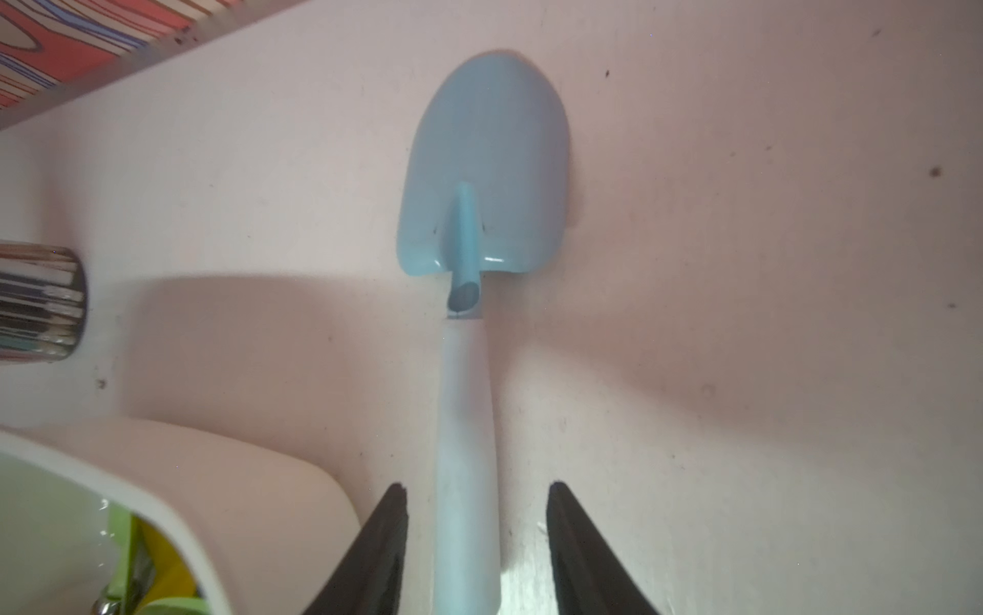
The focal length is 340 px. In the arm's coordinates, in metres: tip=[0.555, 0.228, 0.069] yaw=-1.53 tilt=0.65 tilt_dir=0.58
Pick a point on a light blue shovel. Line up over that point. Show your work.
Light blue shovel: at (486, 175)
Going straight down, the gripper lands at: (520, 453)
Error right in the picture ~ -0.006 m
Error up in the picture ~ 0.097 m
Picture right, in the arm's axes = (cos(yaw), sin(yaw)) = (cos(-1.53), sin(-1.53)) = (0.041, -0.999)
Picture up, in the arm's axes = (-sin(yaw), cos(yaw)) = (0.999, 0.041)
Move = error right * picture right + error up * picture up = -0.006 * (0.041, -0.999) + 0.097 * (0.999, 0.041) = (0.097, 0.010) m
New position = tip + move = (0.555, 0.228) + (0.097, 0.010) = (0.652, 0.238) m
Length of the move = sqrt(0.097**2 + 0.010**2) = 0.098 m
Lined up already (within 0.02 m)? 0.098 >= 0.02, so no
